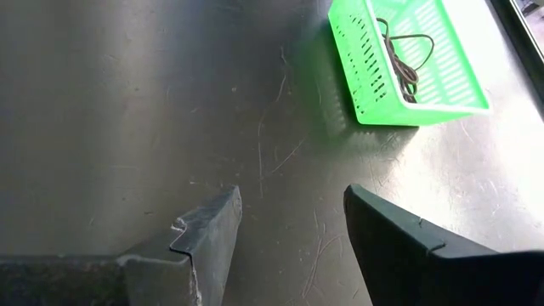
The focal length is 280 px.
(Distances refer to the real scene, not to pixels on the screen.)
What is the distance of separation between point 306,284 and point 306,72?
0.169 metres

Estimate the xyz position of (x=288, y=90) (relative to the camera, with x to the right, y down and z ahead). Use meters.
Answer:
(0.013, -0.052, 0.228)

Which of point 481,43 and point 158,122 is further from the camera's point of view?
point 481,43

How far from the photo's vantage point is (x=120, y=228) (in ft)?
0.487

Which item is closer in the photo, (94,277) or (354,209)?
(94,277)

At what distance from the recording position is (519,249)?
28.2 centimetres

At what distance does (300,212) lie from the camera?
0.639 feet

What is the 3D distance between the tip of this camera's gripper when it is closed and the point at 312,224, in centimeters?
9.3

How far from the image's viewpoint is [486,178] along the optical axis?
0.301 metres

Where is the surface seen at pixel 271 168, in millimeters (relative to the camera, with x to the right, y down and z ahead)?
(0, 10, 197)

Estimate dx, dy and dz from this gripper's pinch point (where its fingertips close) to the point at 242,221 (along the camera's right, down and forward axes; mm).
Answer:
(-29, 25, 67)

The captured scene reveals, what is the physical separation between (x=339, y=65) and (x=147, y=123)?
182 millimetres

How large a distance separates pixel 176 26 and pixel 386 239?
204 millimetres

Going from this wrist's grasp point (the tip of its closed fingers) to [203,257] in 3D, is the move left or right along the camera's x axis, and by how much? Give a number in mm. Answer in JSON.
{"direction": "left", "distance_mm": 26}

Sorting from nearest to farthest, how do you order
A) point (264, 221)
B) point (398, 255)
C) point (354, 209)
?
1. point (398, 255)
2. point (354, 209)
3. point (264, 221)

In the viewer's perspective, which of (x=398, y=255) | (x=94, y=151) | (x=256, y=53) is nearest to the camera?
(x=398, y=255)

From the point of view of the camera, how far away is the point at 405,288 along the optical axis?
0.067m

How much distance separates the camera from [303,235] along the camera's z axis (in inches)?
7.49

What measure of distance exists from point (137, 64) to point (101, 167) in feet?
0.243

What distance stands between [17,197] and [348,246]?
0.655ft

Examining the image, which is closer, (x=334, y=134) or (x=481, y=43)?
(x=334, y=134)

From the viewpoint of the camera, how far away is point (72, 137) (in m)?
0.154

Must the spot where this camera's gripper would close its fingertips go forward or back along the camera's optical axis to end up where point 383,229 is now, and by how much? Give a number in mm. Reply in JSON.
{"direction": "back", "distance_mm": 33}

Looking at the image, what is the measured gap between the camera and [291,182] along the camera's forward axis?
0.657 feet

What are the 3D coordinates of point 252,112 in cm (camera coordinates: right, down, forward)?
(-1.4, -3.1, 20.7)

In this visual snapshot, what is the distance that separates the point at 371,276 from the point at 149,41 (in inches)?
7.78

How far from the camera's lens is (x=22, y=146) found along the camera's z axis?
143 mm
